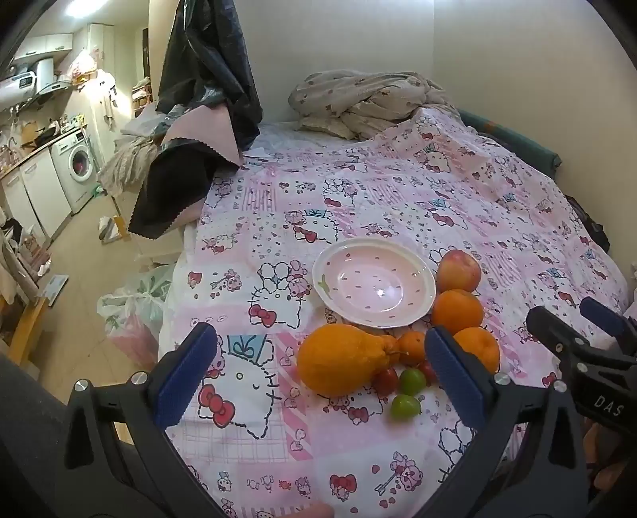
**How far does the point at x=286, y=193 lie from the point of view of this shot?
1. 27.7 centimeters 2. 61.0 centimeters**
2.

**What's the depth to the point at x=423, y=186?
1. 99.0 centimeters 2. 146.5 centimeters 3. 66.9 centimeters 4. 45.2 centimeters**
3.

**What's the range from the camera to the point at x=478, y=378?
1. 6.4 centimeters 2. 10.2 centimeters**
1.

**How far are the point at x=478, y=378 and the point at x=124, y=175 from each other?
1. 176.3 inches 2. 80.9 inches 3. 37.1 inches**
3.

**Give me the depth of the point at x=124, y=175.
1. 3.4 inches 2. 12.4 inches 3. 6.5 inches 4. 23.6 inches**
4.

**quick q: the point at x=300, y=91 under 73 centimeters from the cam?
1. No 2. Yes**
1.

